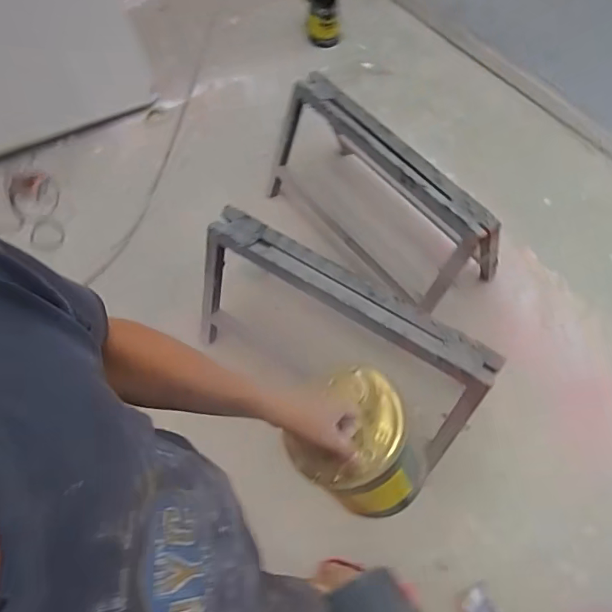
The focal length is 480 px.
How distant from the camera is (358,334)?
1.617m

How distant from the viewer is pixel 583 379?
1.396m

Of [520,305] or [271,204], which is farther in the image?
[271,204]

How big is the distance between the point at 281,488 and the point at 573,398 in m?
0.882

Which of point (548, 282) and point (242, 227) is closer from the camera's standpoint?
point (242, 227)

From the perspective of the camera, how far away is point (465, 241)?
1.281 m

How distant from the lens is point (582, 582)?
1.235 metres

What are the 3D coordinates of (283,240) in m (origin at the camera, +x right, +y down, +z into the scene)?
(-0.059, -0.173, 1.289)

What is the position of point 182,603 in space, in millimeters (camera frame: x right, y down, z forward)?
(-84, 202, 329)

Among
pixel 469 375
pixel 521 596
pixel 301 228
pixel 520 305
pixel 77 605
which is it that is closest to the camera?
pixel 77 605

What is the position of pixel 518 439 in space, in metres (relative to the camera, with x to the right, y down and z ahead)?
(0.611, 0.385, 1.393)

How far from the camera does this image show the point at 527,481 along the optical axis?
1351 millimetres

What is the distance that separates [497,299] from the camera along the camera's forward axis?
63.78 inches

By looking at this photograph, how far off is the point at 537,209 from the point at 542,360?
689mm

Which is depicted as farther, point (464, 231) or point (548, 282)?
point (548, 282)

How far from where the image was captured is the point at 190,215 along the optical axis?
6.467ft

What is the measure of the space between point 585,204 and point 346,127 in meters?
1.008

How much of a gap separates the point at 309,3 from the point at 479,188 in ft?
4.375

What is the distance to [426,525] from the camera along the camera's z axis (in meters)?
1.346

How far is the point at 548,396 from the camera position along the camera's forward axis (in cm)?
141.0

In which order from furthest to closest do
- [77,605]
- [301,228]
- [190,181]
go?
1. [190,181]
2. [301,228]
3. [77,605]

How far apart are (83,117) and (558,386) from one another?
2.203m

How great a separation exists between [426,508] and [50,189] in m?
1.772
